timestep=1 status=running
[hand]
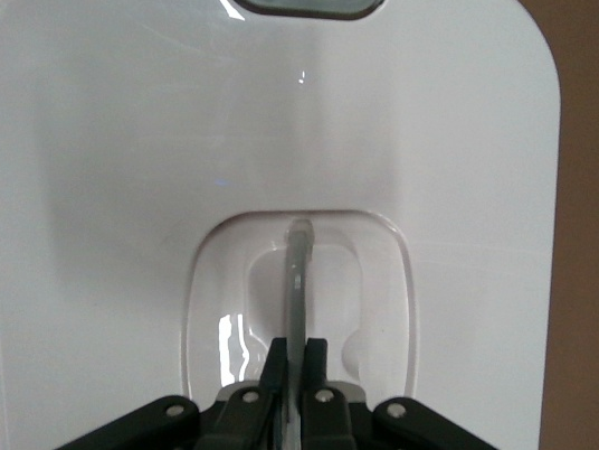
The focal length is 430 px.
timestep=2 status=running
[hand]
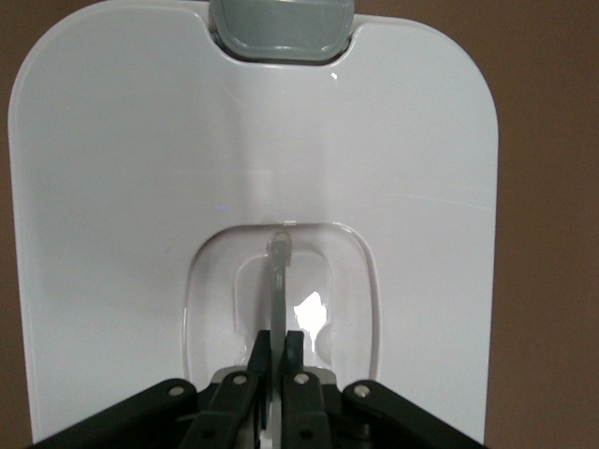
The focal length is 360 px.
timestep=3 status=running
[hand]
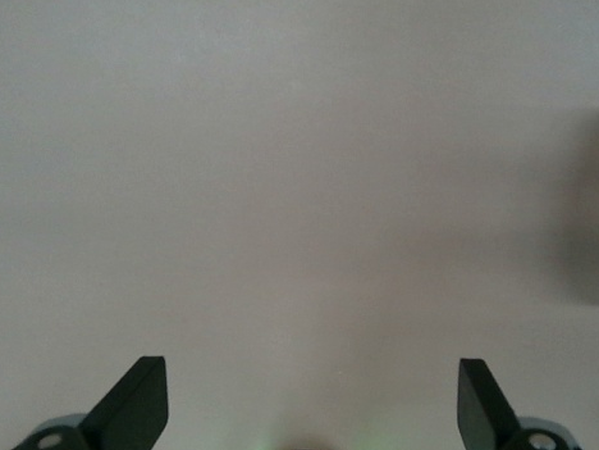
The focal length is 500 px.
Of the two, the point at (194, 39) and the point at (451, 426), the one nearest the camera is the point at (194, 39).
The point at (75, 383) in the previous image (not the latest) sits 17.1 centimetres from the camera.
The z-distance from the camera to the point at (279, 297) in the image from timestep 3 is 68.8 centimetres.
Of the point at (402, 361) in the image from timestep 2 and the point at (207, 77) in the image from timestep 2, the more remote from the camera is the point at (402, 361) in the image from timestep 2.
